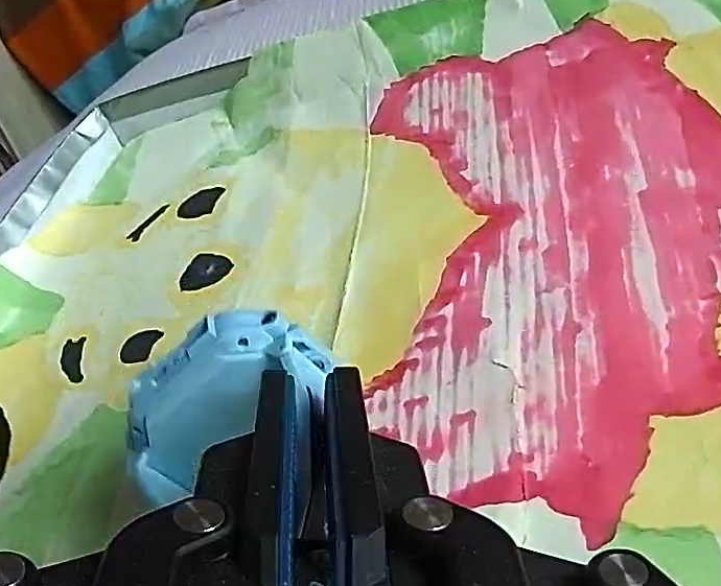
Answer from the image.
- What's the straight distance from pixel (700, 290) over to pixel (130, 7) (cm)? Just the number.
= 116.1
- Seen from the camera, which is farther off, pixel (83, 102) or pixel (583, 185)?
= pixel (83, 102)
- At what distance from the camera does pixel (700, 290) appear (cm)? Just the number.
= 16.8
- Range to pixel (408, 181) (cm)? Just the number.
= 24.3
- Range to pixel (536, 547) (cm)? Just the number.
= 13.7
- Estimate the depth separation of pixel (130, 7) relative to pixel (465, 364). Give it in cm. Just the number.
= 87.9
